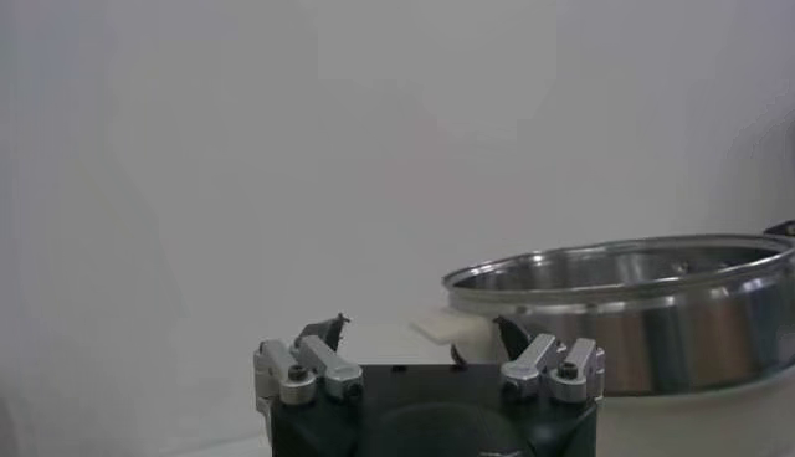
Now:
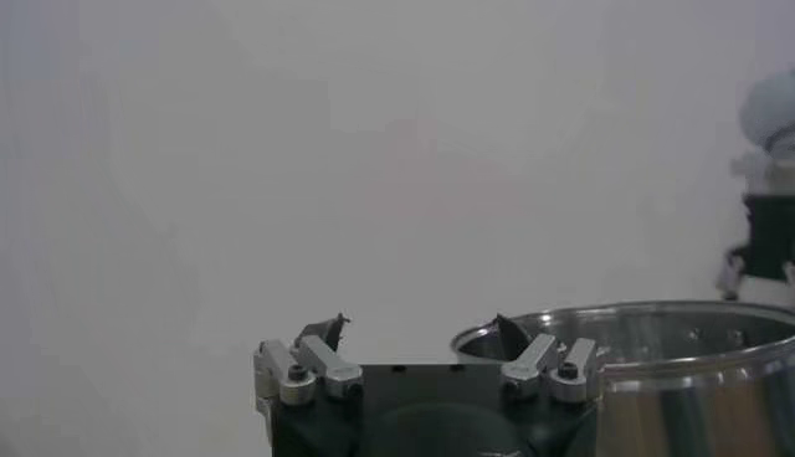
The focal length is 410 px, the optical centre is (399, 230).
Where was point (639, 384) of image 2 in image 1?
[623, 305]
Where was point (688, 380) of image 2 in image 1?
[671, 299]
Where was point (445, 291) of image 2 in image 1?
[438, 237]
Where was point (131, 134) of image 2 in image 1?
[110, 83]
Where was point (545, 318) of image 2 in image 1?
[537, 258]
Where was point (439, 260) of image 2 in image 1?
[431, 206]
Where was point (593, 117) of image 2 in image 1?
[588, 57]
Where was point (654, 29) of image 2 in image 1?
out of view
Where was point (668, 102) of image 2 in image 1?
[666, 40]
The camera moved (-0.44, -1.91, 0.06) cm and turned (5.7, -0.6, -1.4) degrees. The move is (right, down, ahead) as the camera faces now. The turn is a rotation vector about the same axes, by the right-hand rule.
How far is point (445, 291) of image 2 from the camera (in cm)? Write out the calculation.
In image 1: (438, 237)
Lens distortion: small
Corrected for the turn = (438, 237) rotated by (-5.7, 0.6, 1.4) degrees = (442, 279)
Disparity in y = 279 - 291 = -12 px
Pixels from centre = 279 - 230 = 49 px
Depth = (focal length · move down - pixels from centre · move ahead) / disparity = (410 · (-1.91) - 49 · 0.06) / (-12) = (-783.1 - 2.94) / (-12) = -786.04 / (-12) = 65.5 cm
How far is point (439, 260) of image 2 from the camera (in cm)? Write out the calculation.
In image 1: (431, 206)
Lens distortion: small
Corrected for the turn = (431, 206) rotated by (-5.7, 0.6, 1.4) degrees = (435, 248)
Disparity in y = 248 - 260 = -12 px
Pixels from centre = 248 - 230 = 18 px
Depth = (focal length · move down - pixels from centre · move ahead) / disparity = (410 · (-1.91) - 18 · 0.06) / (-12) = (-783.1 - 1.08) / (-12) = -784.18 / (-12) = 65.3 cm
